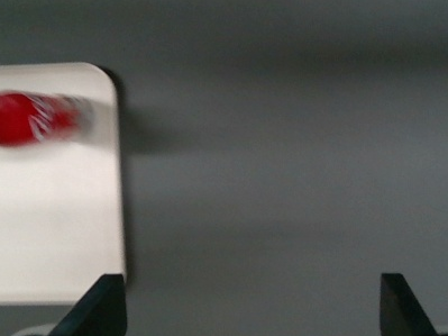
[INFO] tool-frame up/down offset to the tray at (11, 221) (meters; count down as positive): 0.091
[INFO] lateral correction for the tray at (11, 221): left
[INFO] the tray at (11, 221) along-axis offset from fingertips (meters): 0.326
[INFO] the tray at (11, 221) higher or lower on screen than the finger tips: higher
